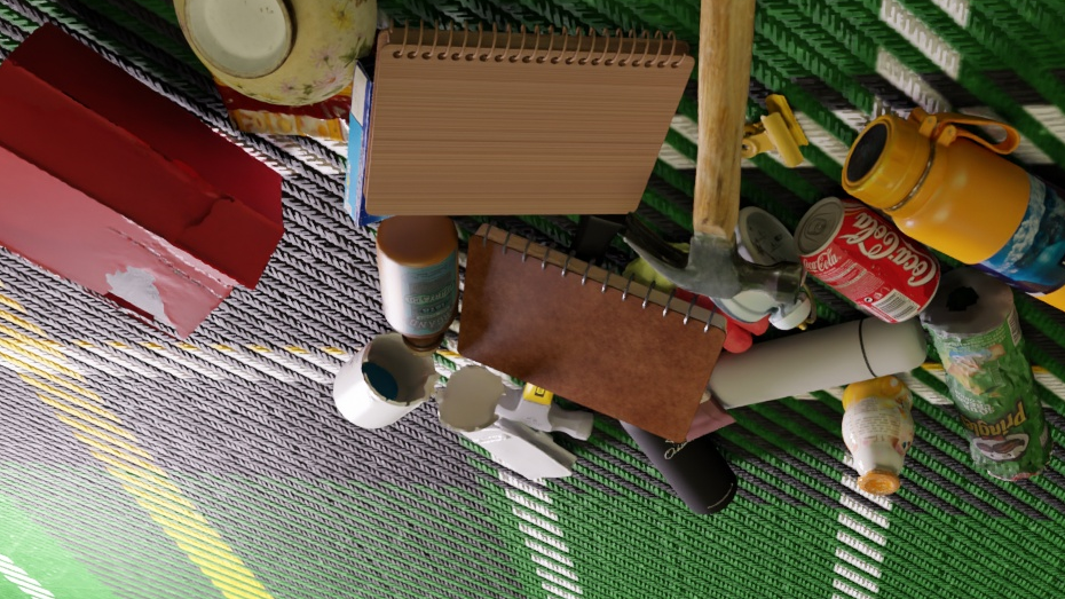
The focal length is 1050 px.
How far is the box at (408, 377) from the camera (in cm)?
101.6
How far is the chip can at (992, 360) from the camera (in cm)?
88.8
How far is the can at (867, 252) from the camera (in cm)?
80.5
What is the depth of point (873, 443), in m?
0.913
